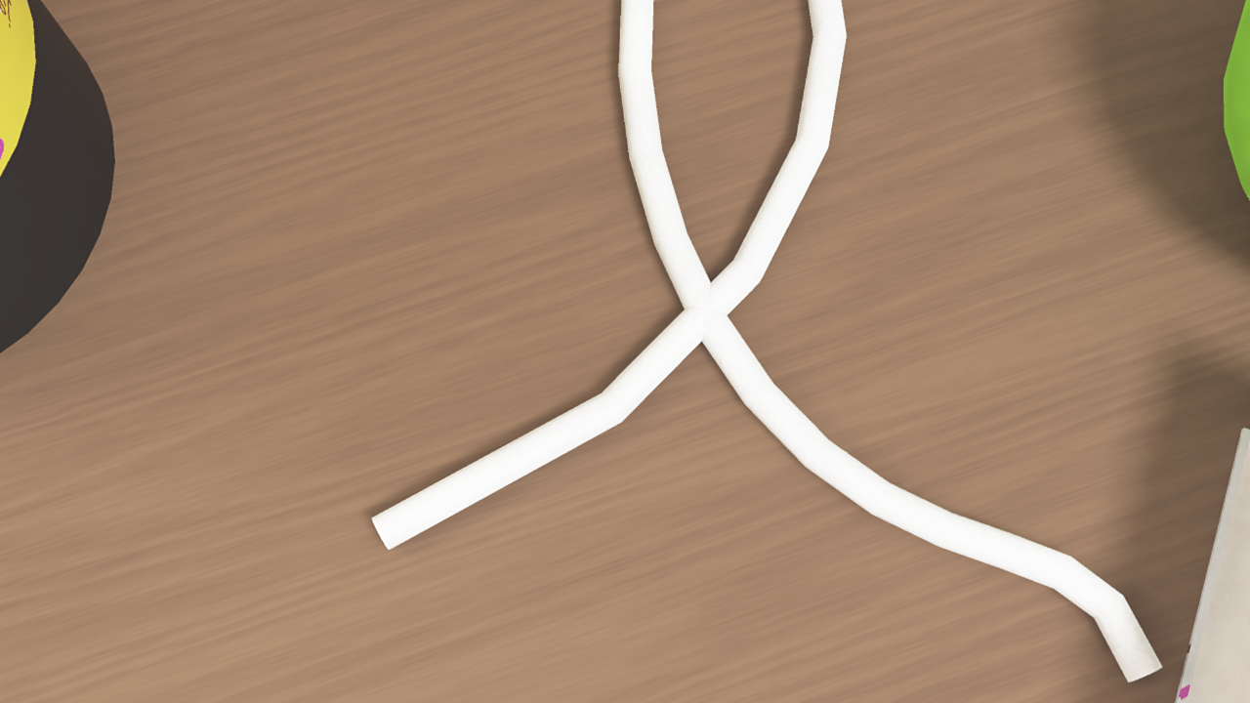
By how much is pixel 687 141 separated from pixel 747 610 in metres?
0.09

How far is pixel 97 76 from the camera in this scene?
0.938 ft

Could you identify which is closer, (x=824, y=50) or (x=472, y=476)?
(x=472, y=476)

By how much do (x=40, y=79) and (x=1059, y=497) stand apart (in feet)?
0.63

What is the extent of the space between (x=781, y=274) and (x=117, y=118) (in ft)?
0.44

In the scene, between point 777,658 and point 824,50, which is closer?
point 777,658

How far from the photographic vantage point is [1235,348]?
0.27 m

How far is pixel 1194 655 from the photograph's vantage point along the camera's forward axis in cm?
25.2

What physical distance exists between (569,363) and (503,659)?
5.5cm

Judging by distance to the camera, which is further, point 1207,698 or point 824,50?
point 824,50

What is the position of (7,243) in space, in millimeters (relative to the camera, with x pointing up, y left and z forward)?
(18, 106, 247)

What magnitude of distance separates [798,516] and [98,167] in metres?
0.15

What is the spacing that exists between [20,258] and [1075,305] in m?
0.19

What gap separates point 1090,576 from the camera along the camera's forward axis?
0.25 meters

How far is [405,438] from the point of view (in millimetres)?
265

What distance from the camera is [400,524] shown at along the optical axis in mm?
254

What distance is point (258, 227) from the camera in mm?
277

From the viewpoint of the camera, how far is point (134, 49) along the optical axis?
0.29 metres

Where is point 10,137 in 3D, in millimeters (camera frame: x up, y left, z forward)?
(35, 100, 235)

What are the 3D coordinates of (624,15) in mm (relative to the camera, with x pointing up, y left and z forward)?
(66, 0, 284)

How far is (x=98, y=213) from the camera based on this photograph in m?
0.27
